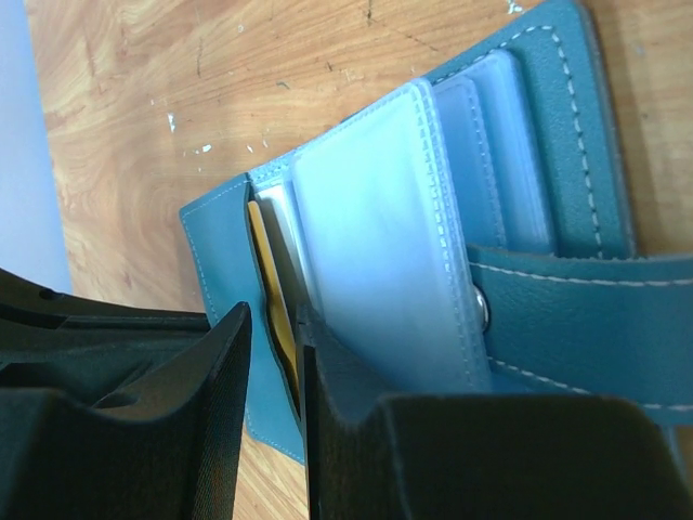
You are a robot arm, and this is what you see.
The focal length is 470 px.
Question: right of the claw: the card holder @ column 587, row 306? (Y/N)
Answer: Y

